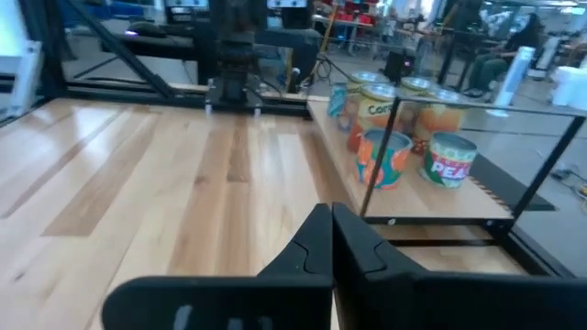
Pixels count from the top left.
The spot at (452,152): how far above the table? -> 9.6 centimeters
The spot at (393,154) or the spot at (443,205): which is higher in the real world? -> the spot at (393,154)
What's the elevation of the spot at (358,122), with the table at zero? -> 9.8 centimeters
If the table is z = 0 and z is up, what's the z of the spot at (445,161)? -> 8.1 centimeters
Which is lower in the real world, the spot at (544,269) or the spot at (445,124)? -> the spot at (544,269)
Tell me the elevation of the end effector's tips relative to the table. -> 18.3 centimeters
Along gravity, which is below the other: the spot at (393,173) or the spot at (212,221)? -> the spot at (212,221)
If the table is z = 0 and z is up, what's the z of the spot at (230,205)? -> 0.0 centimeters
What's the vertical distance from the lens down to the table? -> 25.1 centimeters
